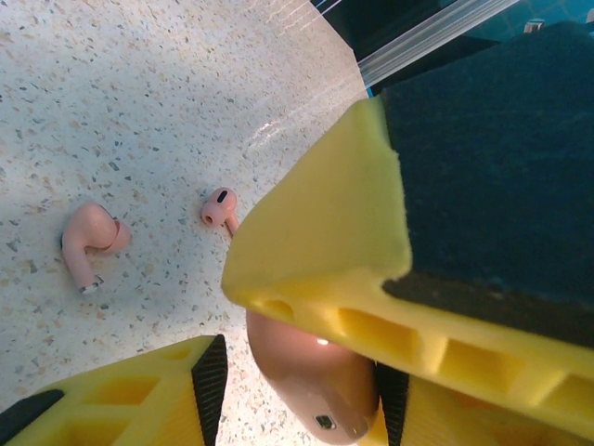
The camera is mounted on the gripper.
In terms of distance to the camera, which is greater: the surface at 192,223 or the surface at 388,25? the surface at 388,25
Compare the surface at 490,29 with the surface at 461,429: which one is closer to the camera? the surface at 461,429
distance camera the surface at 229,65 272 mm
